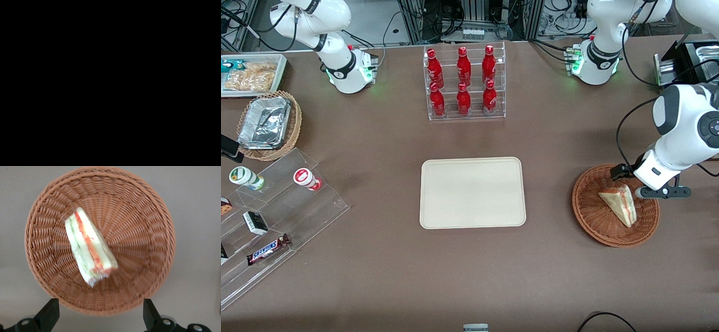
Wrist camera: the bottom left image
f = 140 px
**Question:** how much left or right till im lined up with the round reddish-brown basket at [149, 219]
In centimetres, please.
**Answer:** right: 8.8 cm

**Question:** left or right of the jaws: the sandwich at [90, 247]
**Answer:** left

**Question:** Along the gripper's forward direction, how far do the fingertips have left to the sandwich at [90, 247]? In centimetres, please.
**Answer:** about 7.7 cm

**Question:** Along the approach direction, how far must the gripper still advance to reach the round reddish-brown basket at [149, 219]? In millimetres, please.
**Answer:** about 152 mm

